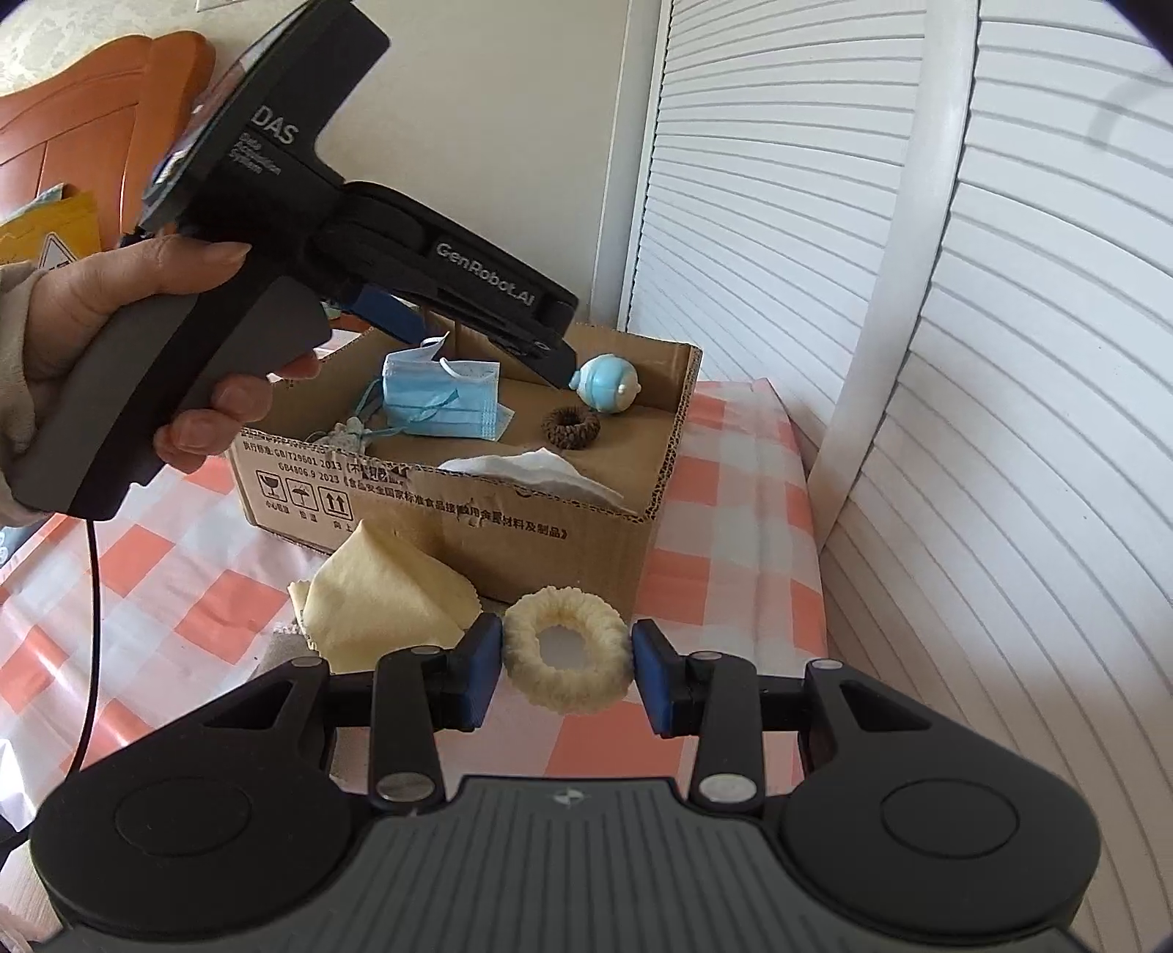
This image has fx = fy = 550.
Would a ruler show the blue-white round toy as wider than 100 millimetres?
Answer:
no
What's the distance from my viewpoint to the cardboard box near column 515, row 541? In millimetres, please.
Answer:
Depth: 256 millimetres.
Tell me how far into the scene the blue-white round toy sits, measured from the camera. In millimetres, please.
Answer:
The depth is 416 millimetres.
